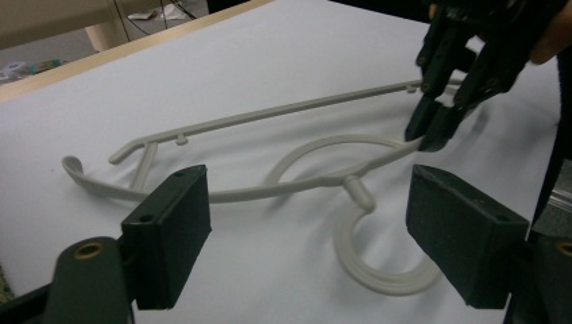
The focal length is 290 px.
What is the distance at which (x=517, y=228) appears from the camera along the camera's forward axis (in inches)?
2.53

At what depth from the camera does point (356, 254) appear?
20.3 centimetres

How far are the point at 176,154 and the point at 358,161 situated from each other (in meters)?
0.170

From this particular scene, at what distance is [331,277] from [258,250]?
5.3 cm

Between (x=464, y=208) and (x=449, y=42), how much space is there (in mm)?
194

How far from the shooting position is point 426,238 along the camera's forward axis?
0.091 m

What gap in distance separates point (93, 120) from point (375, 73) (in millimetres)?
340

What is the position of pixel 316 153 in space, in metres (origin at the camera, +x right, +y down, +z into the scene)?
(0.028, -0.008, 0.277)

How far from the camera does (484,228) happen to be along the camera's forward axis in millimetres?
67

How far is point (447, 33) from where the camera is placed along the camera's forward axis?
22.1cm

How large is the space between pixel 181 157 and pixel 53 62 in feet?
6.173

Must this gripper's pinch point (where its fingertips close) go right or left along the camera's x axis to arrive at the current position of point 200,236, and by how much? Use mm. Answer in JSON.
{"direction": "left", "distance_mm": 36}

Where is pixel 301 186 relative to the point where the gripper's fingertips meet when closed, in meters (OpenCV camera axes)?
(0.003, 0.013, 0.124)

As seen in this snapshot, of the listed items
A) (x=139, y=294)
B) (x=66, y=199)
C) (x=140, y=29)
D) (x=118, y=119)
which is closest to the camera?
(x=139, y=294)

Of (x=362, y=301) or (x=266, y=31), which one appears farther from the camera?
(x=266, y=31)

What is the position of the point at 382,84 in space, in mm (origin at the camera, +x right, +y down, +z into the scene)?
(120, -97, 366)

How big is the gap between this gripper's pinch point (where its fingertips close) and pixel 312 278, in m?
0.104

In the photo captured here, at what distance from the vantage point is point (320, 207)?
23.3 cm

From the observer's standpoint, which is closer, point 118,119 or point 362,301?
point 362,301

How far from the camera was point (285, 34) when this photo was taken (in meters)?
0.472

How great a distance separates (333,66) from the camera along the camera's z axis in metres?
0.398

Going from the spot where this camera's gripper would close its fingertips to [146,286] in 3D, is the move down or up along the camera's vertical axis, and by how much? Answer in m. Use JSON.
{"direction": "down", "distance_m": 0.022}

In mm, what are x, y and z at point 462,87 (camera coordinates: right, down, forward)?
(125, -54, 207)

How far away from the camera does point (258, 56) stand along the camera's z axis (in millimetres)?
419

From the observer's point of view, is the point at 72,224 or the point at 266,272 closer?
the point at 266,272

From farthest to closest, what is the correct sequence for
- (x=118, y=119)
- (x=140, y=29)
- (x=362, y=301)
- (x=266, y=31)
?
1. (x=140, y=29)
2. (x=266, y=31)
3. (x=118, y=119)
4. (x=362, y=301)

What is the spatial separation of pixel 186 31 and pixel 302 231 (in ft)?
1.511
